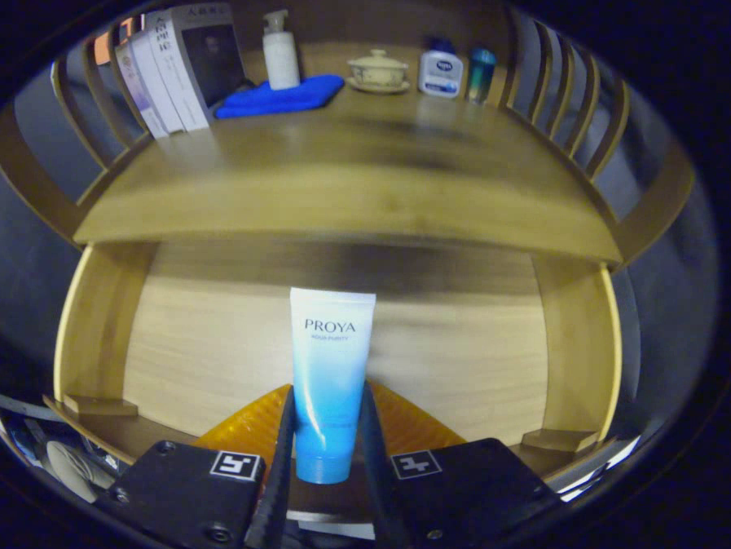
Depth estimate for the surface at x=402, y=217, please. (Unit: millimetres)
approximately 171 mm
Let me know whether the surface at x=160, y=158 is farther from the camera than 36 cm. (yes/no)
no
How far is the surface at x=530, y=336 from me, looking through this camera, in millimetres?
approximately 245 mm
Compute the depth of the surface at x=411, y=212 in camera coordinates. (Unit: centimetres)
approximately 17.4 cm
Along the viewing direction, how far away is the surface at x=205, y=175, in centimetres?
approximately 19.0 cm
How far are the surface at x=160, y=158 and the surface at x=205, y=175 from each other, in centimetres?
approximately 10.8 cm
